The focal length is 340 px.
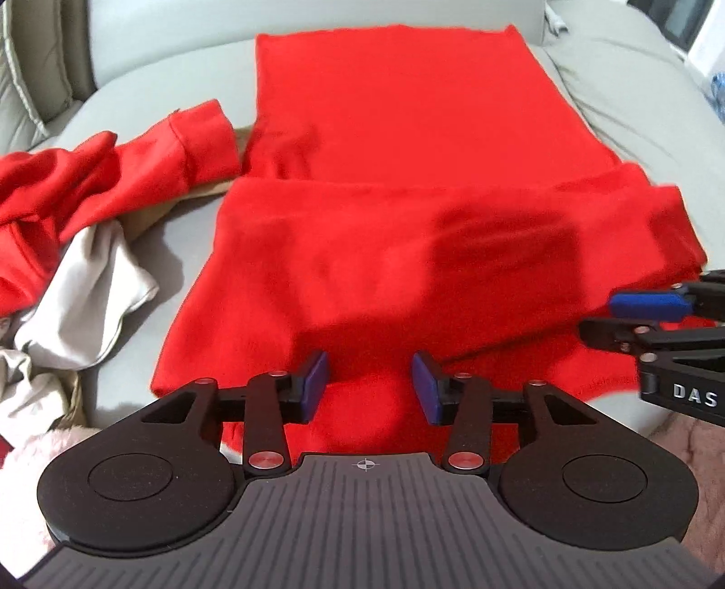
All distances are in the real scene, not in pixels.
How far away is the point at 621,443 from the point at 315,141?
0.260 meters

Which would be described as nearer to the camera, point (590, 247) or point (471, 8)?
point (590, 247)

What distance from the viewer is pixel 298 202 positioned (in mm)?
197

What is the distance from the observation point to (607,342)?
5.99 inches

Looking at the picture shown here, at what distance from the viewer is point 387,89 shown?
0.986ft

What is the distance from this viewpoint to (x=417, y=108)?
0.283 metres

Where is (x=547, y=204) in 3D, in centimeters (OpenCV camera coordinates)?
(12.5, -5.7, 20.6)

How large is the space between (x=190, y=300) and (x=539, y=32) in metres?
0.653

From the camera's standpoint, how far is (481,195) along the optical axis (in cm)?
20.8

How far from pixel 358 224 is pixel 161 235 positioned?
0.465ft

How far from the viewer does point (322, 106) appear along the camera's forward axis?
286 mm

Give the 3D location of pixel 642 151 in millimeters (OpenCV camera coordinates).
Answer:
(340, -168, 286)

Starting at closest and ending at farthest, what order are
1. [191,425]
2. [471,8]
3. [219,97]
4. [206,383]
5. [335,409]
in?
1. [191,425]
2. [206,383]
3. [335,409]
4. [219,97]
5. [471,8]

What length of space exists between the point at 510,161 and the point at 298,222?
17.1 cm

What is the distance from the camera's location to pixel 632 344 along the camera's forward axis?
0.133 metres

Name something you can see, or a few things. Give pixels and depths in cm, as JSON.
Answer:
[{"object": "cuffed sleeve", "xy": [136, 168], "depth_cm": 18.4}, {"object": "grey sofa seat", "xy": [150, 68], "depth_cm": 37.9}, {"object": "large red garment", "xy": [399, 127], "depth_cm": 26.3}, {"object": "pale grey cloth", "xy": [91, 290], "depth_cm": 14.7}]

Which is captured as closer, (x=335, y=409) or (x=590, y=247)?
(x=335, y=409)

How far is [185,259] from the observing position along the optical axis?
194 mm
